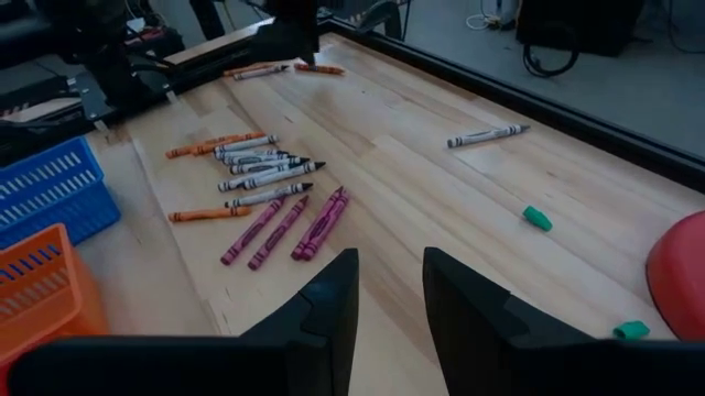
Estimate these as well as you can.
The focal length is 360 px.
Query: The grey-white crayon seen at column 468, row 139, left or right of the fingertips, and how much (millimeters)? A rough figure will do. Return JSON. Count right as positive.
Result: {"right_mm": 110}
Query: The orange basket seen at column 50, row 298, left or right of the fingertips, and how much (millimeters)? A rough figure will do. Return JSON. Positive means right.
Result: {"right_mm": -282}
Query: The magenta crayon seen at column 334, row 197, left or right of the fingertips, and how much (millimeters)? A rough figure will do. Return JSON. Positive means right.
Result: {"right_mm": -33}
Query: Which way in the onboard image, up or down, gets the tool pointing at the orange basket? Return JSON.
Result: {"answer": "down"}
